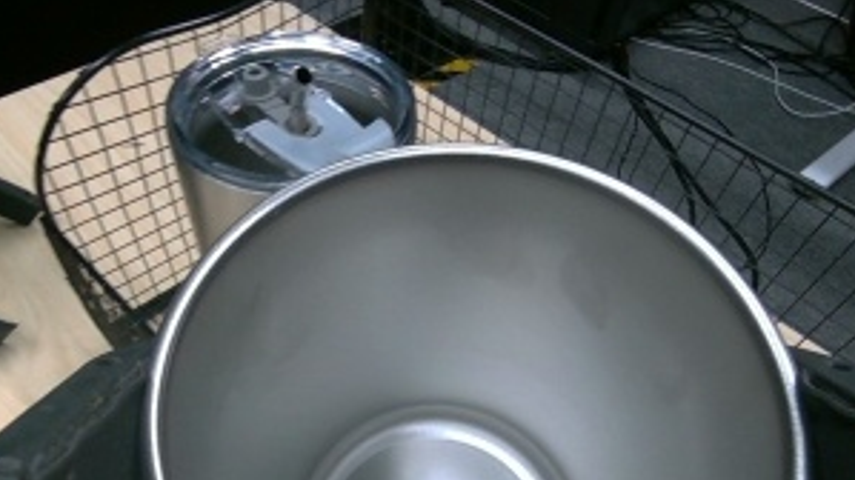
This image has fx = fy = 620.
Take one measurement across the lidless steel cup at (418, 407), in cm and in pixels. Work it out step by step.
Real size ≈ 8.2 cm
Opposite edges: (150, 407), (796, 407)
Size in the image = 796 − 150 = 646 px
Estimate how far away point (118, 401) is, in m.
0.072
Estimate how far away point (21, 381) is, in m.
0.335
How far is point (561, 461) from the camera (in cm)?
11.7
